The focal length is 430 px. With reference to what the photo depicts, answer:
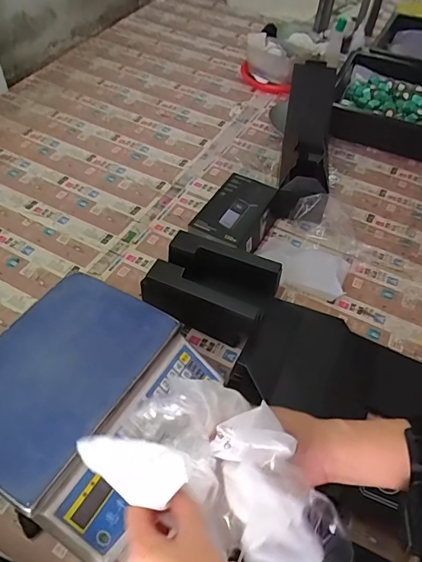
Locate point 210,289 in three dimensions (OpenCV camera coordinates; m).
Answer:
(-0.001, 0.013, 0.619)

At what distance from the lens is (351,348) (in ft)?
2.143

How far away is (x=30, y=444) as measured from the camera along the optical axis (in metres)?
0.468

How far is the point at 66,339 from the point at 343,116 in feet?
2.783

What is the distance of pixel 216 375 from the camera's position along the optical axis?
61.3 centimetres

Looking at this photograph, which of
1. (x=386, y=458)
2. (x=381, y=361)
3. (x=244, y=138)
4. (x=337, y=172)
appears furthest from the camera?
(x=244, y=138)

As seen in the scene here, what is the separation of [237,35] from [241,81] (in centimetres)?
34.9

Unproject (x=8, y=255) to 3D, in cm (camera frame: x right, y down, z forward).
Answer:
(-38.1, -4.8, 80.7)

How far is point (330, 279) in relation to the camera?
742 mm

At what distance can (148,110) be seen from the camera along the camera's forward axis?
3.838 ft

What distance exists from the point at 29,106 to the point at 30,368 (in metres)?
0.910

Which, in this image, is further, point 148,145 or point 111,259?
point 148,145

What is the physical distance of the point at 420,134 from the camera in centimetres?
100.9

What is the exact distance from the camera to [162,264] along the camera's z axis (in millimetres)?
662

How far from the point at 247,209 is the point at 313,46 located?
2.687ft

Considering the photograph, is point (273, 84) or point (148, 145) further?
point (273, 84)

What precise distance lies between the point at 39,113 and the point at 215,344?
2.804 feet

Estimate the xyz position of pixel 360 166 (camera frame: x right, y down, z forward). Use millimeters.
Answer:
(366, -281, 1049)

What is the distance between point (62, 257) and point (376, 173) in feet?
2.465

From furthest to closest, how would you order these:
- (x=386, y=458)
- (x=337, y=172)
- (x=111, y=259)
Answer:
(x=337, y=172) → (x=111, y=259) → (x=386, y=458)

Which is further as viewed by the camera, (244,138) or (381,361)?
(244,138)

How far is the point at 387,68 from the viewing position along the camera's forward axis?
1.198m

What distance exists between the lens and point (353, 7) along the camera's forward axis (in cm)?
177.9
